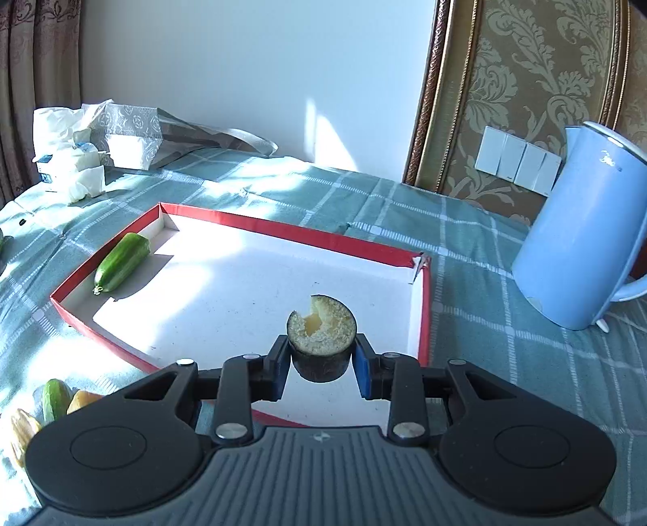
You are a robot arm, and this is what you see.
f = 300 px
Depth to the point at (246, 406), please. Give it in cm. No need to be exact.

7

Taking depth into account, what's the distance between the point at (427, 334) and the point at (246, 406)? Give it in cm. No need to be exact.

18

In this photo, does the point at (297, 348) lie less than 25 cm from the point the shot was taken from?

yes

